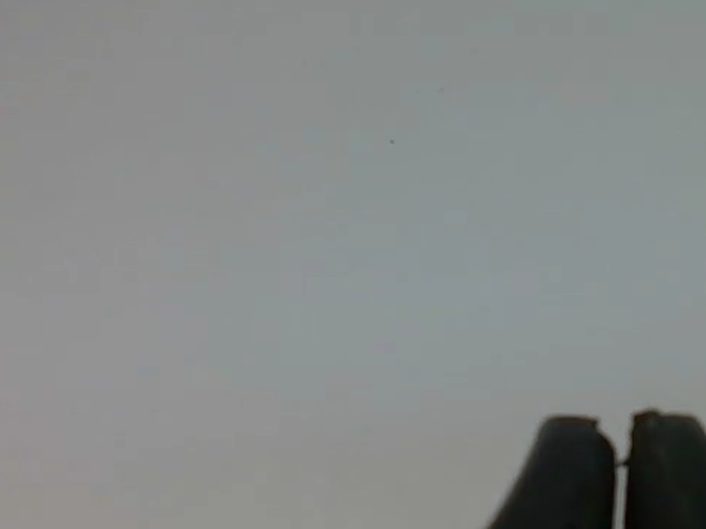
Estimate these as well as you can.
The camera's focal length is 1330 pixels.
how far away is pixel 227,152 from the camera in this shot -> It's roughly 0.403 m from the lens.
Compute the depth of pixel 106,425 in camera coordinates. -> The depth is 0.339 m.
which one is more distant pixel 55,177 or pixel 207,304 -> Pixel 55,177 is the more distant one.
